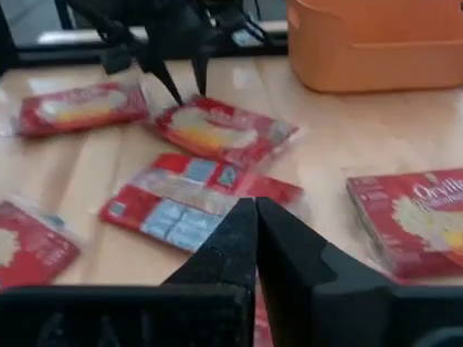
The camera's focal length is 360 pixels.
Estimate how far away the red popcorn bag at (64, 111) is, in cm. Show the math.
Physical span ≈ 15.7 cm
Edges: (16, 120), (144, 97)
Span in the image = √((144 − 16)² + (120 − 97)²) = 130 px
Depth = focal length × physical span ÷ span in the image = 360 × 15.7 ÷ 130 = 43.5 cm
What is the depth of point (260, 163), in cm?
37.4
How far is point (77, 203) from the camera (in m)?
0.336
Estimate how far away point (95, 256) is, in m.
0.287
